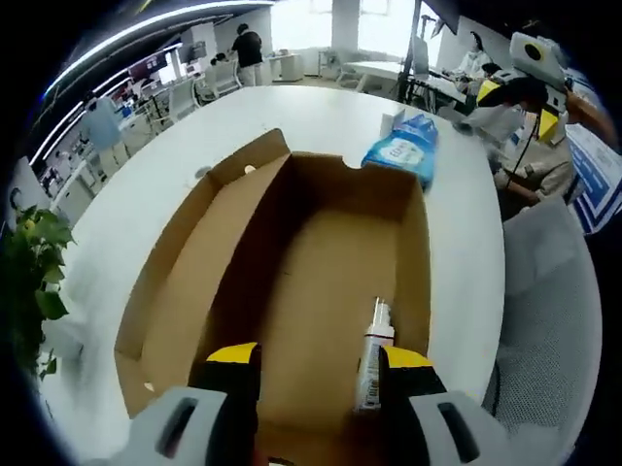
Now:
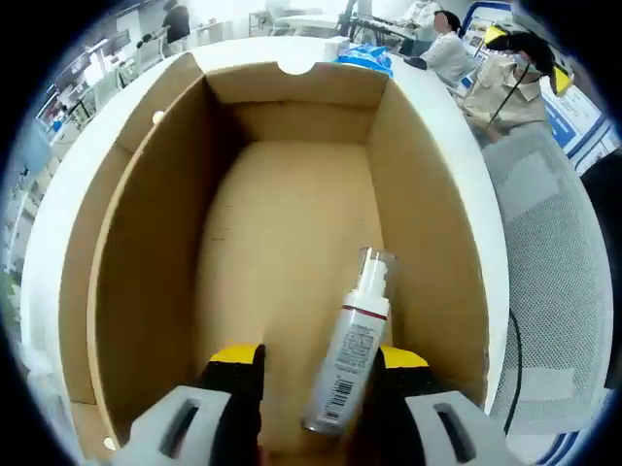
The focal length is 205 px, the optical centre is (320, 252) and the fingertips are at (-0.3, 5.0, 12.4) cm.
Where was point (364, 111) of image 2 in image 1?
[400, 198]
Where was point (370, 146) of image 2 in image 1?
[401, 225]
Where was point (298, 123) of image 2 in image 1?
[354, 198]
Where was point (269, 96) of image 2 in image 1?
[334, 177]
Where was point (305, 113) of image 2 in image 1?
[358, 193]
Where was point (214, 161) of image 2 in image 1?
[290, 214]
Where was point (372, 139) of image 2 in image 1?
[403, 220]
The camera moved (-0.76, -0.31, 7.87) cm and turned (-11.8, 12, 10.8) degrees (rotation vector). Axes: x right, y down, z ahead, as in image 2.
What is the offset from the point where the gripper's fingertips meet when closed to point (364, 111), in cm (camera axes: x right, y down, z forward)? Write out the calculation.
Match in image 1: (400, 198)
Lens distortion: too large to triangulate
Estimated depth ≈ 14.7 cm
Right of the camera ≈ 3.9 cm
Down from the camera ≈ -12.5 cm
From the fingertips = (right, down, depth) − fingertips = (3.9, -12.5, 14.7) − (-0.3, 5.0, 12.4) = (4.2, -17.5, 2.3) cm
If I closed now, would that point be between the fingertips? no
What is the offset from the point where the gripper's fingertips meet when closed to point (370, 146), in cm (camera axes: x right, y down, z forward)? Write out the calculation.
Match in image 1: (401, 225)
Lens distortion: too large to triangulate
Estimated depth ≈ 17.1 cm
Right of the camera ≈ 4.8 cm
Down from the camera ≈ -10.0 cm
From the fingertips = (right, down, depth) − fingertips = (4.8, -10.0, 17.1) − (-0.3, 5.0, 12.4) = (5.1, -15.0, 4.7) cm
If I closed now, would that point be between the fingertips? no
